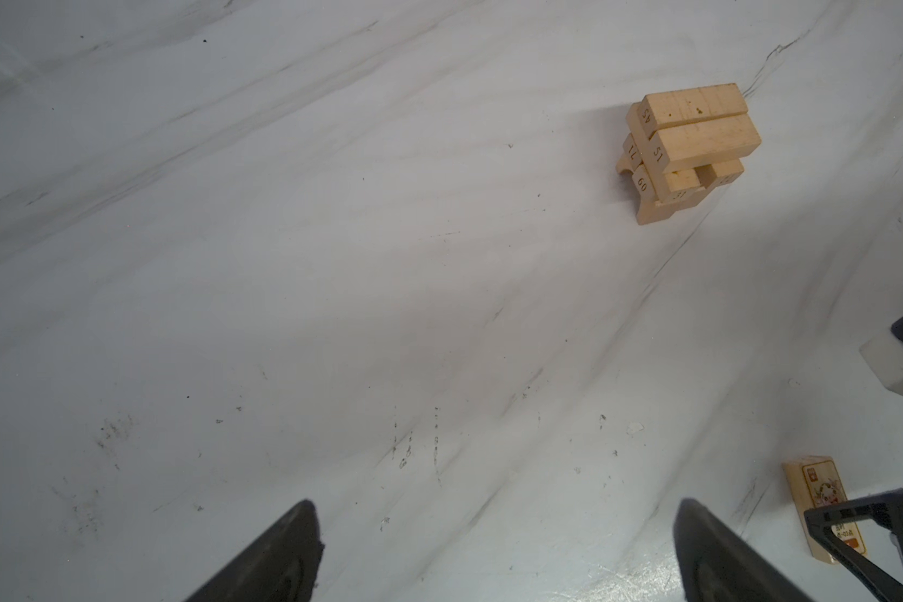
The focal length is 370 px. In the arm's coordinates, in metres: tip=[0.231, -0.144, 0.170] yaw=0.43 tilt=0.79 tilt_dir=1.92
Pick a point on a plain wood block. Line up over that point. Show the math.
Plain wood block: pixel (717, 140)
Going straight down, the gripper lands at: (473, 475)
Gap right in the image: about 0.165 m
Gap up in the image: about 0.207 m
Image right, in the arm's axes = (cos(yaw), sin(yaw)) = (cos(0.43), sin(0.43)) = (0.909, 0.417)
Image up, in the arm's axes = (-sin(yaw), cos(yaw)) = (-0.417, 0.909)
Move = gap right * image right + gap up * image up = 0.165 * (0.909, 0.417) + 0.207 * (-0.417, 0.909) = (0.064, 0.257) m
Goal = tip + move = (0.231, -0.144) + (0.064, 0.257) = (0.295, 0.113) m
Distance to move = sqrt(0.064^2 + 0.257^2) = 0.265 m
Lined up already (within 0.02 m)? 0.265 >= 0.02, so no
